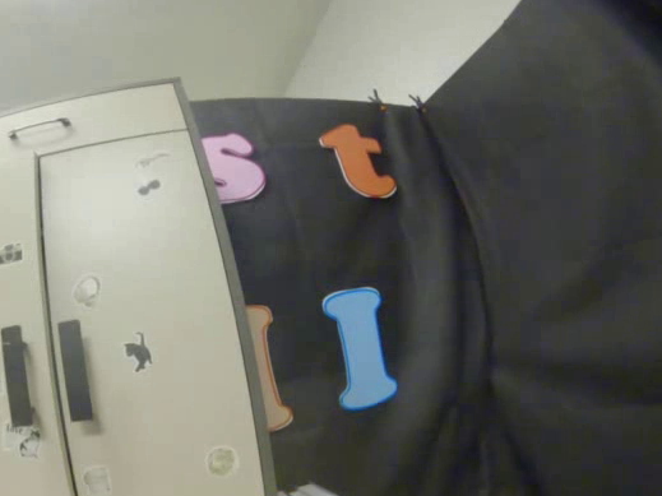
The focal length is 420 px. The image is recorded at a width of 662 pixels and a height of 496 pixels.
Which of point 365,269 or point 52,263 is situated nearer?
point 52,263

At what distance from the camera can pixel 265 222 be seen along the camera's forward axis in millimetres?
994

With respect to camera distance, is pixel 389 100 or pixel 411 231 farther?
pixel 389 100

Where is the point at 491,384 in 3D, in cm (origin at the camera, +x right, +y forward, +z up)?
(49.9, 107.8, -38.8)

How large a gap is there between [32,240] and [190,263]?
233 millimetres

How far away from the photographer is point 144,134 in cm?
62.7

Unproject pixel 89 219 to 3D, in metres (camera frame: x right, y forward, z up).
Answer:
(-0.335, 0.513, 0.059)

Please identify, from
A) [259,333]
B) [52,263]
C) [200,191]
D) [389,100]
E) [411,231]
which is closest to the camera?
[52,263]

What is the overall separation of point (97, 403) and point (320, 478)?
641mm

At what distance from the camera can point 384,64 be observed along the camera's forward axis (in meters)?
1.595

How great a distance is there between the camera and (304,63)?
7.217 ft

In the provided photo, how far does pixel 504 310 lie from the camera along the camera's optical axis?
3.574ft

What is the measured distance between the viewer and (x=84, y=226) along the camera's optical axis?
19.93 inches

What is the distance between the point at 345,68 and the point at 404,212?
1099mm

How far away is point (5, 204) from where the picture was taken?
470 millimetres

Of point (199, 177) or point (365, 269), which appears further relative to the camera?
point (365, 269)

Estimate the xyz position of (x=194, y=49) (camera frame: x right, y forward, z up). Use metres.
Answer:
(-0.567, 1.903, 1.245)

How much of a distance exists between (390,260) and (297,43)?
5.702 ft

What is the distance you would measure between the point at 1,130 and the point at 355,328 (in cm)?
90.2

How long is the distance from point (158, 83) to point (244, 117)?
0.424 metres

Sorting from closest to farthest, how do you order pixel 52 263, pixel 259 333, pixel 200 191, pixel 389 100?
pixel 52 263 → pixel 200 191 → pixel 259 333 → pixel 389 100

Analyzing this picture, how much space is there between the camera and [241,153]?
1.052m

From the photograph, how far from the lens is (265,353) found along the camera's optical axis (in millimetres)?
878
